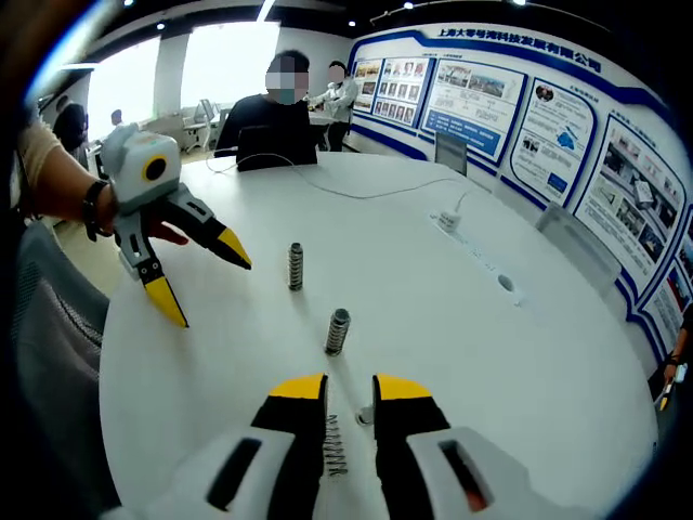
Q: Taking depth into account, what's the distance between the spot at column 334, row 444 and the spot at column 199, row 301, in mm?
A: Around 196 mm
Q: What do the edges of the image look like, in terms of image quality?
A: The corners are dark and the view is curved, as with a fisheye lens.
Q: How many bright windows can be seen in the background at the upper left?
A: Two
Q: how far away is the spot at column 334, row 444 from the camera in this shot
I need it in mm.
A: Around 137 mm
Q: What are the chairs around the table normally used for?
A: Sitting on
